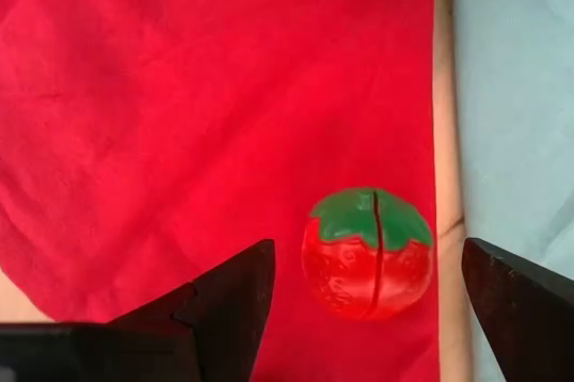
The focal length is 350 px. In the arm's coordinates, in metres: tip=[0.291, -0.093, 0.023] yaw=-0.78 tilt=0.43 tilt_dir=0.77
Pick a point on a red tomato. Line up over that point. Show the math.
Red tomato: pixel (369, 268)
Going straight down, the gripper lands at: (360, 254)
Error right in the picture ~ 0.002 m
Error up in the picture ~ -0.004 m
Picture right, in the arm's axes = (cos(yaw), sin(yaw)) = (cos(-0.78), sin(-0.78)) = (0.711, -0.703)
Picture up, in the arm's axes = (-sin(yaw), cos(yaw)) = (0.703, 0.711)
Move = error right * picture right + error up * picture up = 0.002 * (0.711, -0.703) + (-0.004) * (0.703, 0.711) = (-0.001, -0.004) m
Goal = tip + move = (0.291, -0.093) + (-0.001, -0.004) = (0.290, -0.097) m
Distance to move = sqrt((-0.001)**2 + (-0.004)**2) = 0.004 m
Lined up before the move (within 0.02 m)? 0.004 < 0.02, so yes
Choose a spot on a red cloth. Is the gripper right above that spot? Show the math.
Red cloth: pixel (176, 137)
Going straight down, the gripper lands at: (360, 254)
Error right in the picture ~ -0.072 m
Error up in the picture ~ 0.044 m
Picture right, in the arm's axes = (cos(yaw), sin(yaw)) = (cos(-0.78), sin(-0.78)) = (0.711, -0.703)
Picture up, in the arm's axes = (-sin(yaw), cos(yaw)) = (0.703, 0.711)
Move = error right * picture right + error up * picture up = -0.072 * (0.711, -0.703) + 0.044 * (0.703, 0.711) = (-0.020, 0.082) m
Goal = tip + move = (0.291, -0.093) + (-0.020, 0.082) = (0.271, -0.011) m
Distance to move = sqrt((-0.020)**2 + 0.082**2) = 0.084 m
Lined up (within 0.02 m)? 0.084 >= 0.02, so no
